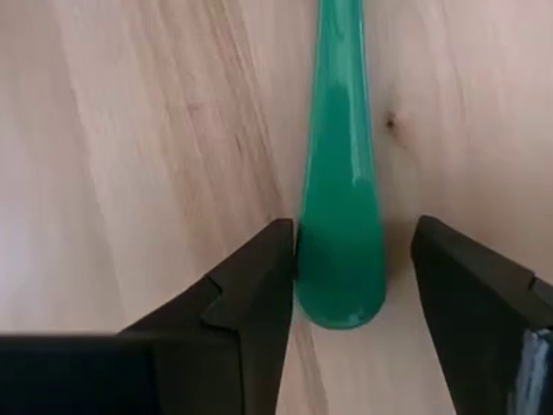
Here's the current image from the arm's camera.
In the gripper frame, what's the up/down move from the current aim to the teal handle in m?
0.011 down
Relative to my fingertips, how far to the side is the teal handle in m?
0.004 to the left
